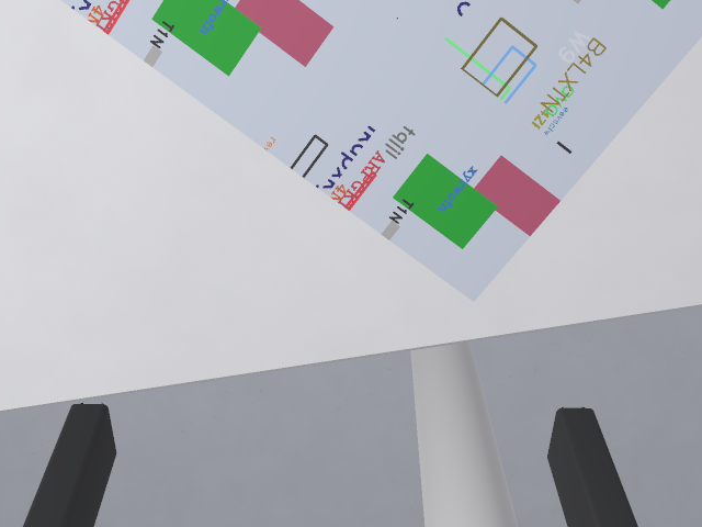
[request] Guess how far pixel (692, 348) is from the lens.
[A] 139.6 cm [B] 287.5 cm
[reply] A
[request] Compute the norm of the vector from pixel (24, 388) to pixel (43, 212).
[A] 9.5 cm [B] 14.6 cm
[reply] A
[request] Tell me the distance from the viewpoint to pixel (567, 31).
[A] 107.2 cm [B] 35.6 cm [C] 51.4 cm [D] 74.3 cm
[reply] B
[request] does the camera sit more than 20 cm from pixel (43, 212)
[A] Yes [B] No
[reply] A
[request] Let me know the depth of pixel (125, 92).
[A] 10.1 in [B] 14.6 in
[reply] B
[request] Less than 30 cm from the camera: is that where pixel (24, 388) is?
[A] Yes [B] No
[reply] B
